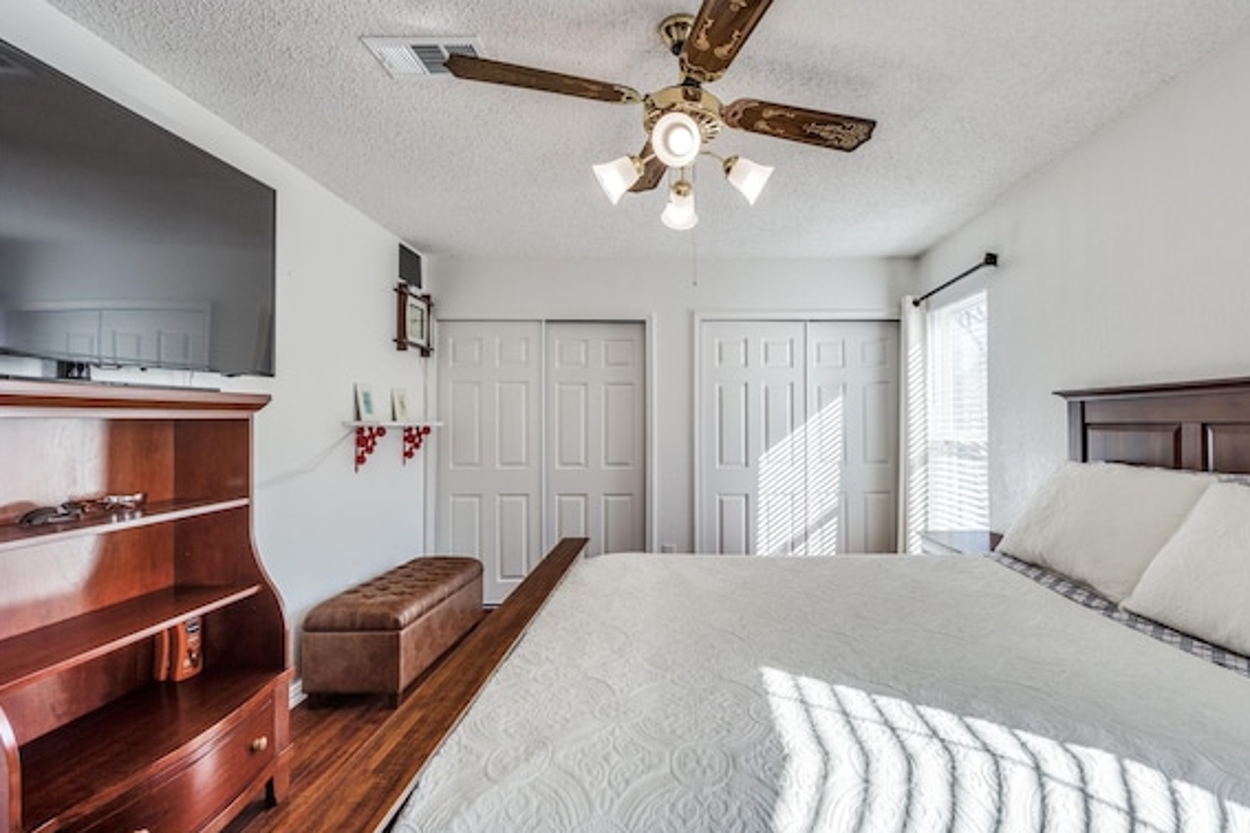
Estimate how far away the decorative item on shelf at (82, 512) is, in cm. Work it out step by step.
Endpoints: (18, 519), (146, 498)
Physical span ≈ 34.3 cm
Span in the image = √((146 − 18)² + (519 − 498)²) = 130 px
Focal length ≈ 580 px
Distance = focal length × physical span ÷ span in the image = 580 × 34.3 ÷ 130 = 153.0 cm
